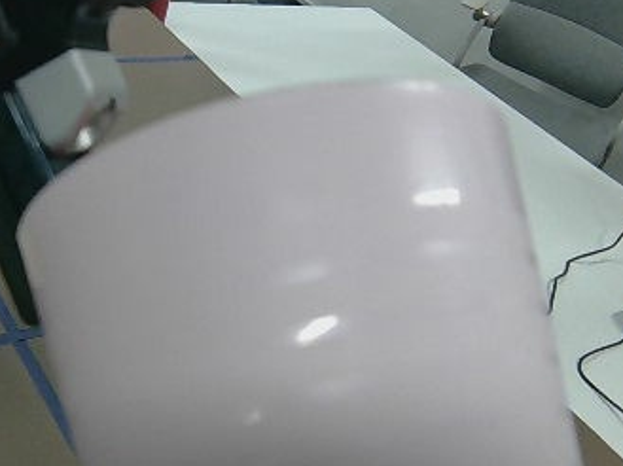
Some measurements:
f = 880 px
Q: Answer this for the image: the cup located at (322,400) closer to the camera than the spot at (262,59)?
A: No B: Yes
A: B
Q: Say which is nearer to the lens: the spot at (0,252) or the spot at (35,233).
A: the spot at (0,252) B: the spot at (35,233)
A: B
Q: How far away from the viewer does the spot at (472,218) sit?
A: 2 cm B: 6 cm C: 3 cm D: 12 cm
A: D
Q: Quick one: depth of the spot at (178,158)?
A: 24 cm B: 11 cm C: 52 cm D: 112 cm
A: B
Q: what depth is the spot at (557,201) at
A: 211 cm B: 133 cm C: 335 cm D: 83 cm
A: B
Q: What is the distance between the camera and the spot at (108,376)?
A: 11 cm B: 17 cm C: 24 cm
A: A
